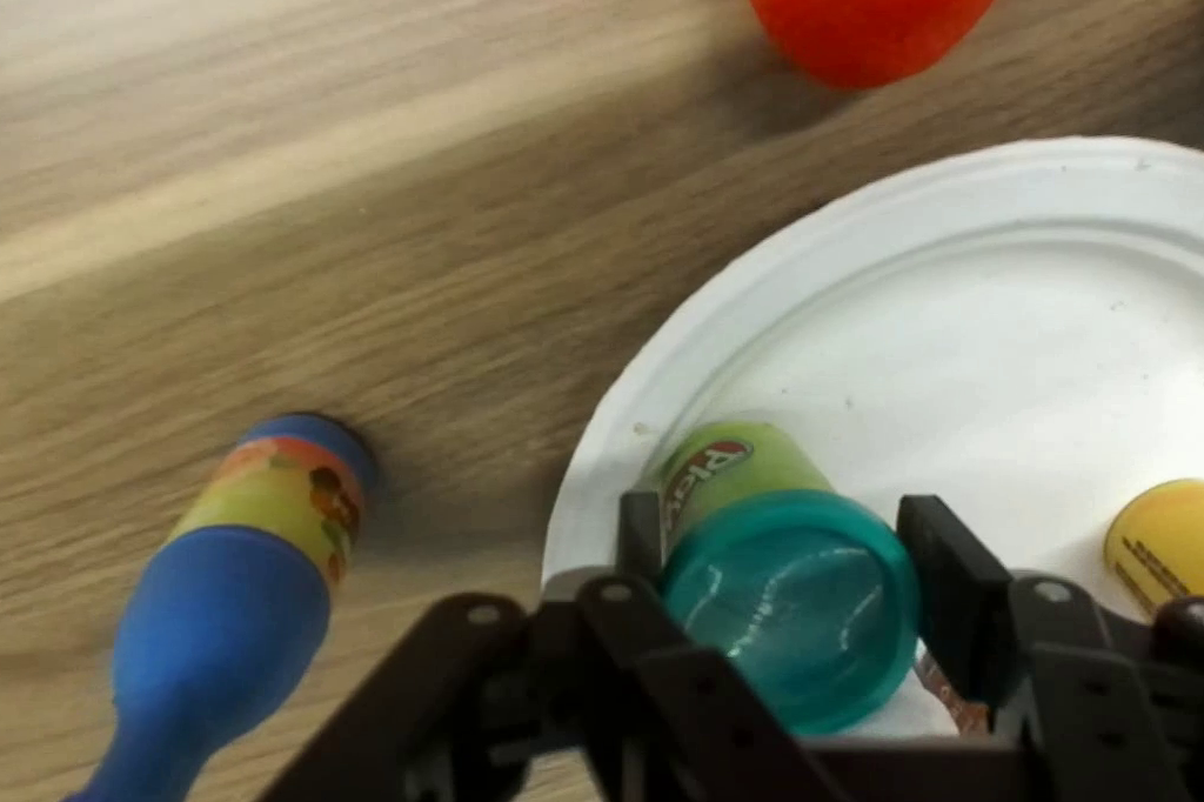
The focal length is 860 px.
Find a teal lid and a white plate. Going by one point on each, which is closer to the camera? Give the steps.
Teal lid: at (791, 586), depth ≈ 15.2 cm
White plate: at (1052, 327), depth ≈ 20.7 cm
Depths: 15.2 < 20.7
Closer: teal lid
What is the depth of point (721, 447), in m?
0.18
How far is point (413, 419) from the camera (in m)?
0.20
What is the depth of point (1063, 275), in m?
0.20
